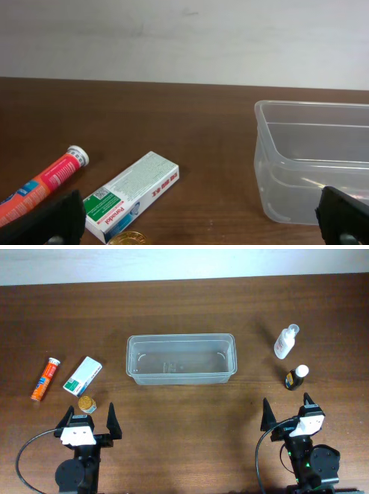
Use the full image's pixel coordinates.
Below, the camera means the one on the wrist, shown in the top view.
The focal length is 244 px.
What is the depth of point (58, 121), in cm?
46.0
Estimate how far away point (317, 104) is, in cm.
33.1
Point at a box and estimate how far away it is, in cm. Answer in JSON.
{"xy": [130, 193], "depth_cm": 27.9}
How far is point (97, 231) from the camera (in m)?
0.246
